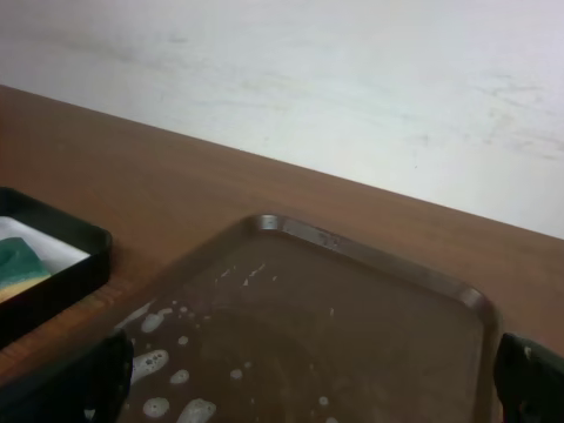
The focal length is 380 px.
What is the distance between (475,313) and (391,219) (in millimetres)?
195

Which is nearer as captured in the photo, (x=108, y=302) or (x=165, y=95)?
(x=108, y=302)

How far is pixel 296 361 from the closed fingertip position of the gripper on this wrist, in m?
0.228

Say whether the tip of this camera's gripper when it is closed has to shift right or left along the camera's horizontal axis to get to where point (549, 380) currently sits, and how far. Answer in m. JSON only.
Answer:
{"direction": "right", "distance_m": 0.045}

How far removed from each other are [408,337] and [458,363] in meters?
0.046

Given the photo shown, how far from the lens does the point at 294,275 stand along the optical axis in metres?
0.405

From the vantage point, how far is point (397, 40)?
0.540m

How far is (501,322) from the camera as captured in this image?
0.348 metres

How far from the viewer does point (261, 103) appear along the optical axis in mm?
669

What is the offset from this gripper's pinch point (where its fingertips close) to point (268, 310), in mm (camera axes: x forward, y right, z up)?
(261, -19, -57)

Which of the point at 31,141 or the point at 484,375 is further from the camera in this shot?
the point at 31,141

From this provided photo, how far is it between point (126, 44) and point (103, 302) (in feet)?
1.896

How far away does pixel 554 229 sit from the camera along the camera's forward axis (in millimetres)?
539

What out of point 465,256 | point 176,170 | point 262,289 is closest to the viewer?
point 262,289

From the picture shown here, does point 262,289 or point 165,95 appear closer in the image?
point 262,289

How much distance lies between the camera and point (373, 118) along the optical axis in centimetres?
59.5

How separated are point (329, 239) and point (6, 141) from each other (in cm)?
55.5

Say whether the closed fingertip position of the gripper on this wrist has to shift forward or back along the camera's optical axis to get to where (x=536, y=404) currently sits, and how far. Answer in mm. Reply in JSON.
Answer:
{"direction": "back", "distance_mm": 20}

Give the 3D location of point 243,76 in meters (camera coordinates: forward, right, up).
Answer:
(0.665, -0.065, 0.233)

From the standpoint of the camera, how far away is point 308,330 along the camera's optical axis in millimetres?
337

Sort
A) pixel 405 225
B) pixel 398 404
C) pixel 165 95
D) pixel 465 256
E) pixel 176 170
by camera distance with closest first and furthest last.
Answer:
pixel 398 404 → pixel 465 256 → pixel 405 225 → pixel 176 170 → pixel 165 95

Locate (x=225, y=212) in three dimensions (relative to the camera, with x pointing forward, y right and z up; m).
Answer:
(0.511, -0.074, -0.001)

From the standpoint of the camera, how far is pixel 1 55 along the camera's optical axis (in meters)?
0.899

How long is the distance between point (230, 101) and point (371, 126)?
26.0 cm

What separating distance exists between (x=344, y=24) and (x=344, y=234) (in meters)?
0.319

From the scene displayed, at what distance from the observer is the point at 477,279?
42.9 centimetres

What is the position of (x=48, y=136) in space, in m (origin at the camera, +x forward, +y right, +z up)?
(0.686, -0.401, 0.129)
